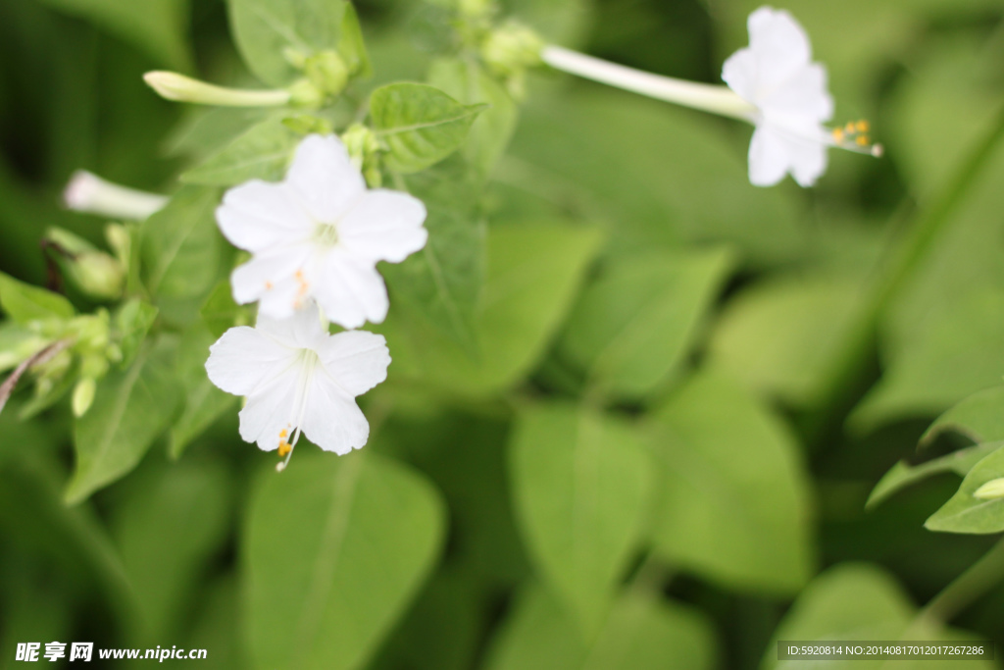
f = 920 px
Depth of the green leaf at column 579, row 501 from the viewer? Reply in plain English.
The distance from the camera to the green leaf at column 579, row 501 comes out to 16.7cm.

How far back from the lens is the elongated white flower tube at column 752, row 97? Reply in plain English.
Seen from the camera, the elongated white flower tube at column 752, row 97 lies at a depth of 14.1cm.

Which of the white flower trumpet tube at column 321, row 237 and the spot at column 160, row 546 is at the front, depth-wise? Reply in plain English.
The white flower trumpet tube at column 321, row 237 and the spot at column 160, row 546 differ in depth, and the closer of them is the white flower trumpet tube at column 321, row 237.

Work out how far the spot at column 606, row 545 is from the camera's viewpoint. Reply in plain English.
The z-distance from the camera to the spot at column 606, row 545 is 16.2cm.

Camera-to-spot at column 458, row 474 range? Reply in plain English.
In this image, the depth of the spot at column 458, row 474 is roughly 21.3cm.

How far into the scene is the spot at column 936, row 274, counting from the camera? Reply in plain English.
The distance between the lens and the spot at column 936, row 274 is 22.2cm.

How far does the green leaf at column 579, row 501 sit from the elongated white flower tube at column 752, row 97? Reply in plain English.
The straight-line distance between the elongated white flower tube at column 752, row 97 and the green leaf at column 579, row 501 is 7.5cm.

